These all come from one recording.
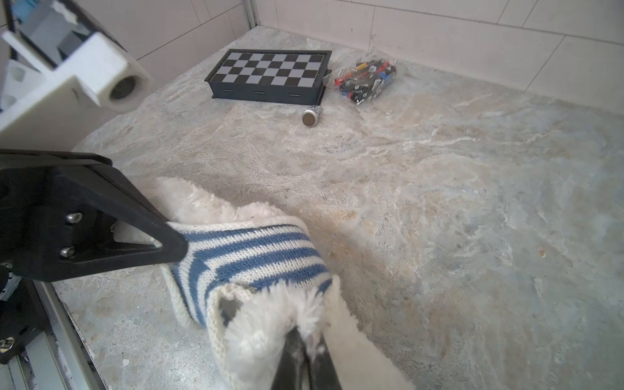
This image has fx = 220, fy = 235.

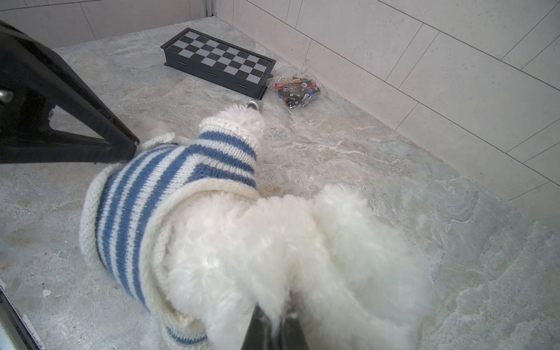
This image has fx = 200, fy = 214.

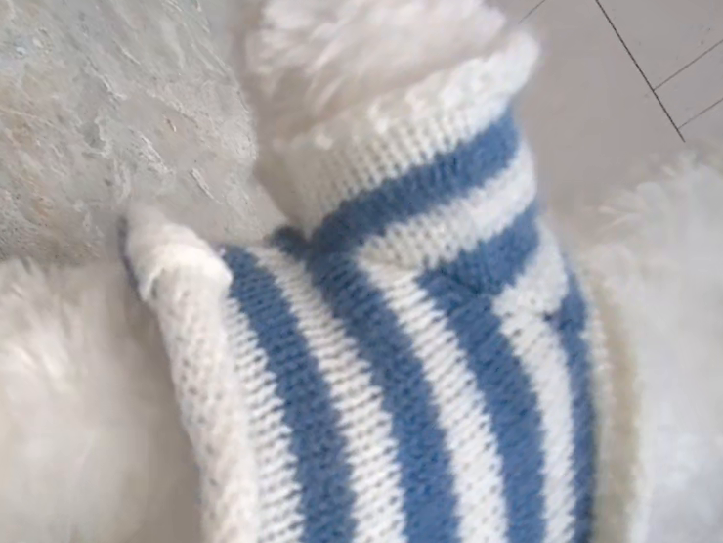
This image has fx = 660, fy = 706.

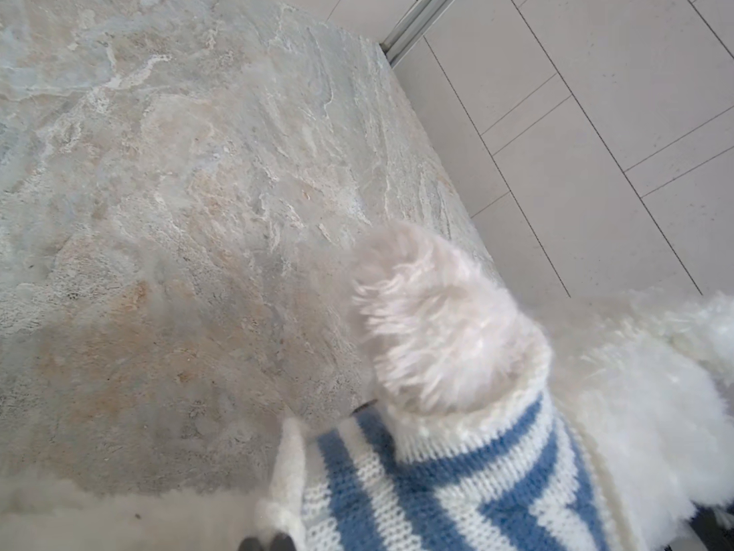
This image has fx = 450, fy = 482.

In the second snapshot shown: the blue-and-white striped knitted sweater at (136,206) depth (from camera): 11.5 centimeters.
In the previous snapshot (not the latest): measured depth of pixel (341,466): 8.8 centimeters.
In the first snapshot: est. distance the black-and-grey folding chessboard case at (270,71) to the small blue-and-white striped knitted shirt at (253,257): 43.3 centimeters.
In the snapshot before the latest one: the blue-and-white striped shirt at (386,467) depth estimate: 9.2 centimeters.
